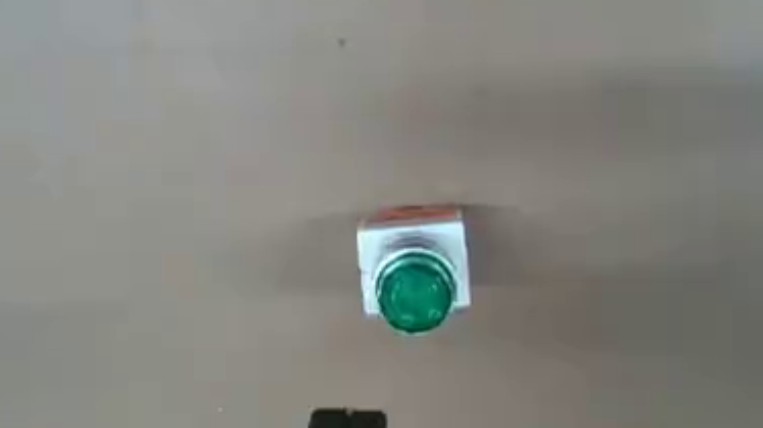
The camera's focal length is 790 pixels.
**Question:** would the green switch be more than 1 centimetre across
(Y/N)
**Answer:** Y.

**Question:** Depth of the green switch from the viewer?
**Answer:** 23.8 centimetres.

